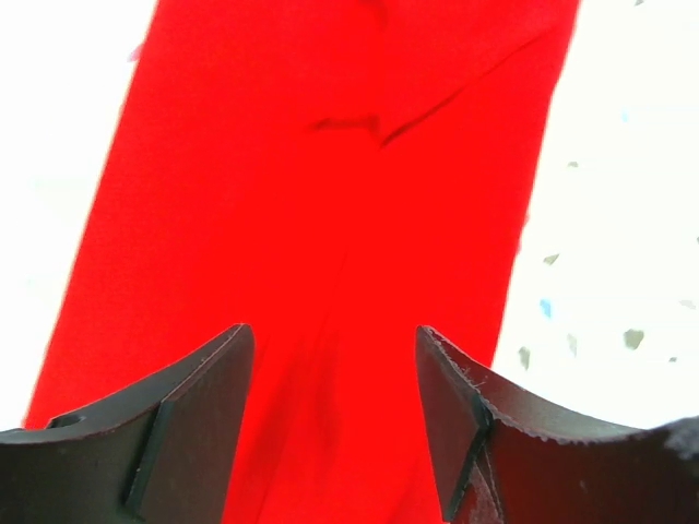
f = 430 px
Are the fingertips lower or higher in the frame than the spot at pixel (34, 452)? higher
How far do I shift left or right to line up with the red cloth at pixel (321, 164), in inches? 0.4 to the left
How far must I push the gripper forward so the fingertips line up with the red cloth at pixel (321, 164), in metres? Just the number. 0.123
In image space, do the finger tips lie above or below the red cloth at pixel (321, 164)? below
